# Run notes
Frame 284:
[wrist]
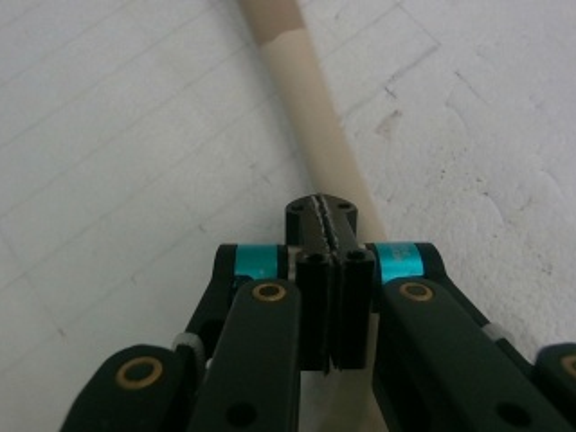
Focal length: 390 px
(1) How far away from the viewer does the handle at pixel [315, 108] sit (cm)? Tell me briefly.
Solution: 12.0 cm, roughly.
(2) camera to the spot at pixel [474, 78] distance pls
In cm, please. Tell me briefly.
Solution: It's roughly 12.2 cm from the lens.
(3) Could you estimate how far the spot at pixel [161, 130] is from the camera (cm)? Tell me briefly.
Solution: The depth is 11.9 cm.
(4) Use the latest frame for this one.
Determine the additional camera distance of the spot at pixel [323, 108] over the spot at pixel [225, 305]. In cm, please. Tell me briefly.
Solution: Roughly 4.6 cm.
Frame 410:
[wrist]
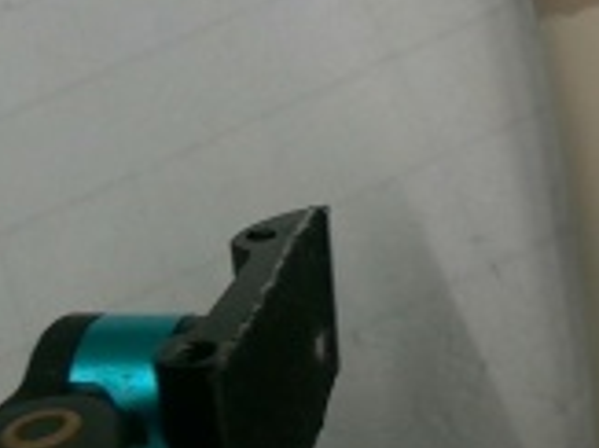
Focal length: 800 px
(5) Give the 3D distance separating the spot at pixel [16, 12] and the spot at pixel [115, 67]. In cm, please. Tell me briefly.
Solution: Somewhere around 2.2 cm.
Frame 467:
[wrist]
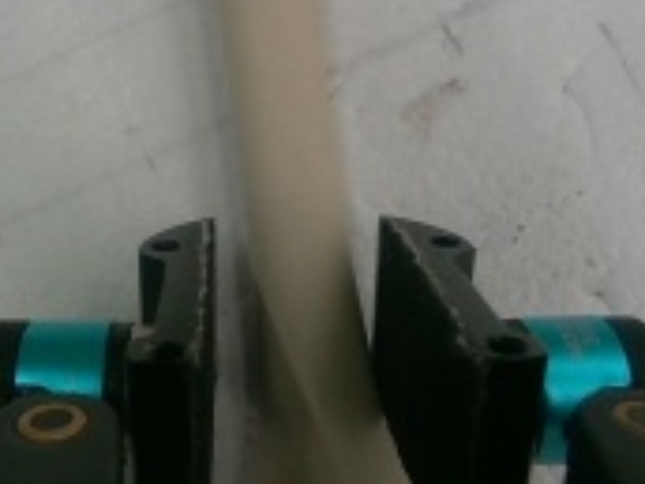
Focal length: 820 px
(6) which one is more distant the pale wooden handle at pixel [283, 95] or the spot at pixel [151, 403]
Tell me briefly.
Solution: My answer is the pale wooden handle at pixel [283, 95].
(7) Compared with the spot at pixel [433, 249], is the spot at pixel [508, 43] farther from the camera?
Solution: Yes.
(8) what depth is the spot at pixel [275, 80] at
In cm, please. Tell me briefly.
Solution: I'd estimate 11.4 cm.
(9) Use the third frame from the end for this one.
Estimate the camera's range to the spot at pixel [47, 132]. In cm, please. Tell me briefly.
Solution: Estimated at 11.9 cm.
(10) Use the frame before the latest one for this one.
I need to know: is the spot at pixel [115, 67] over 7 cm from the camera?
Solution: Yes.
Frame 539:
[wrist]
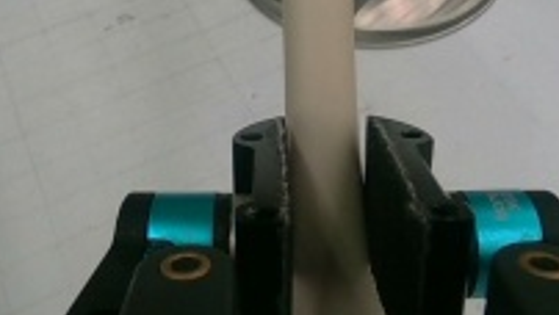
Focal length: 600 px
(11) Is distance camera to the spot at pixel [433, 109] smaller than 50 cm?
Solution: Yes.
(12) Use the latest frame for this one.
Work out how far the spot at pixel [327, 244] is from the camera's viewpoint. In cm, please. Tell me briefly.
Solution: 10.1 cm.
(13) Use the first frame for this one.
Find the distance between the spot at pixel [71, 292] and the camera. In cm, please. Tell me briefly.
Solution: Roughly 10.7 cm.
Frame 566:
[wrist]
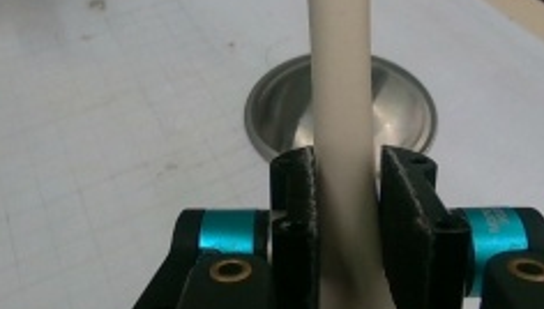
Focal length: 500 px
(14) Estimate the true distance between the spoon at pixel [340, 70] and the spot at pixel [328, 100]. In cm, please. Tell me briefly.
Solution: My estimate is 0.6 cm.
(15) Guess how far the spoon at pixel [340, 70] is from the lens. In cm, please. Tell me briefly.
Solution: That's 9.4 cm.
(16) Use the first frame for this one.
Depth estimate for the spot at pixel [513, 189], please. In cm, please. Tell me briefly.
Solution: Somewhere near 11.4 cm.
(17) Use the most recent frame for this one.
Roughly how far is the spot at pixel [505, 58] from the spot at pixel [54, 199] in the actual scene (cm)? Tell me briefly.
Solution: roughly 37.5 cm
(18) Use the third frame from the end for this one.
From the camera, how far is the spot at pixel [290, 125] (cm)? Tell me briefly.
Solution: Close to 10.8 cm.
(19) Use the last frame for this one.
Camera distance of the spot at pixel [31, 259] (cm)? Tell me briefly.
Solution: Depth: 31.7 cm.
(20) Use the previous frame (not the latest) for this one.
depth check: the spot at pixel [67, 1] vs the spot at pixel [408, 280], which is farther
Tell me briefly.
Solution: The spot at pixel [67, 1] is further.
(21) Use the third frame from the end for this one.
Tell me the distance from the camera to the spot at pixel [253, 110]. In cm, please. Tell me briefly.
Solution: About 11.1 cm from the camera.
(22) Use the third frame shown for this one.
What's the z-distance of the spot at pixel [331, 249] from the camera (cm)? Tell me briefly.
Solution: The depth is 9.8 cm.
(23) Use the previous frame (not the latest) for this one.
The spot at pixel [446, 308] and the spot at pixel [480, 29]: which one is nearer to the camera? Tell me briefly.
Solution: The spot at pixel [446, 308], I think.
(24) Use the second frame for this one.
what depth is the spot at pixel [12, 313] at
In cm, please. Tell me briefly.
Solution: It's roughly 13.9 cm from the lens.
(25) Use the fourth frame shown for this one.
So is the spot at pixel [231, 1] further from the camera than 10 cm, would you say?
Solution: Yes.
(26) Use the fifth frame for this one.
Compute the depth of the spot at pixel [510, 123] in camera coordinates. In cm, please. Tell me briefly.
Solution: 37.2 cm from the camera.
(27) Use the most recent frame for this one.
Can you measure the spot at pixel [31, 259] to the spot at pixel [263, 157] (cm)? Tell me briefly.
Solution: About 16.3 cm.
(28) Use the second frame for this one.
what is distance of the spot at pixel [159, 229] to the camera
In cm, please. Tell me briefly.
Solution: I'd say 13.6 cm.
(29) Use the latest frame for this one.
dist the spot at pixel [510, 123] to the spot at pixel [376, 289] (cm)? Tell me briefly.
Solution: The distance is about 32.1 cm.
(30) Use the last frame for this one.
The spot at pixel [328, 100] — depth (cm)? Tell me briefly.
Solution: It's about 9.5 cm away.
